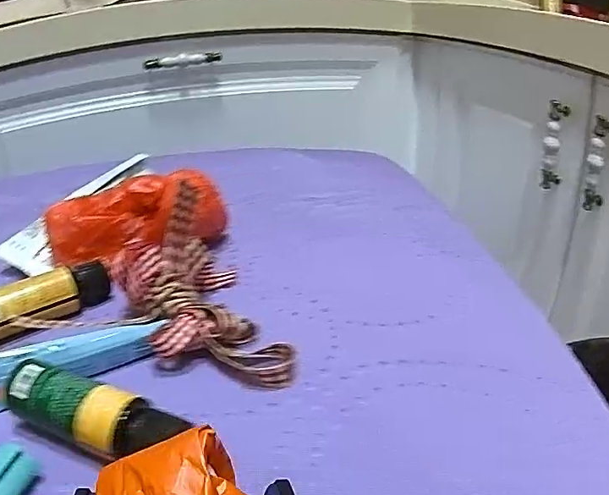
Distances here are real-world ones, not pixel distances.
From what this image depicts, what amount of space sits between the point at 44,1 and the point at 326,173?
705 millimetres

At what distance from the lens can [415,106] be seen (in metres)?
0.95

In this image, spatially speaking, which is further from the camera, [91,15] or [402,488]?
[91,15]

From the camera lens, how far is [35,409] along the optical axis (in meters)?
0.15

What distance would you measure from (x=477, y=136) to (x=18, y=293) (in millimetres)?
745

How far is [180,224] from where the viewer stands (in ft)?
0.72

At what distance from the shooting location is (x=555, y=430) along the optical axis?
0.18 meters

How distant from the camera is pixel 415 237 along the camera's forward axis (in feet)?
1.05

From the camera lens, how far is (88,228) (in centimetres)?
26.2

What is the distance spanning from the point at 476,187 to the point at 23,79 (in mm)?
724

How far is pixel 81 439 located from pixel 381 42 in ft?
2.87

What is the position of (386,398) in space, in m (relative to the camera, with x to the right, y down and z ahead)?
(0.032, 0.054, 0.187)

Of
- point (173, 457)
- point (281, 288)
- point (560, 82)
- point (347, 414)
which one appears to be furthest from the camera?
point (560, 82)

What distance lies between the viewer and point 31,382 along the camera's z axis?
0.16 m

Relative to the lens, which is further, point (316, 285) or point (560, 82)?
point (560, 82)

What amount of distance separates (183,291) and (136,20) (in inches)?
25.45

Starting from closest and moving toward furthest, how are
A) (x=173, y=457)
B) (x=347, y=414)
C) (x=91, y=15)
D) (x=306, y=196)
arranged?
1. (x=173, y=457)
2. (x=347, y=414)
3. (x=306, y=196)
4. (x=91, y=15)

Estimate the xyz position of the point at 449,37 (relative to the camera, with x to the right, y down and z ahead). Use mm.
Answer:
(250, -350, 787)

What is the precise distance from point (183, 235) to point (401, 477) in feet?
0.45

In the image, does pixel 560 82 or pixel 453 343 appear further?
pixel 560 82

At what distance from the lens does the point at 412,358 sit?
0.21 meters

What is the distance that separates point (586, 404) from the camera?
0.19 meters

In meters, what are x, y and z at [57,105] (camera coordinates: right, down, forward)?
(-0.364, -0.240, 0.729)
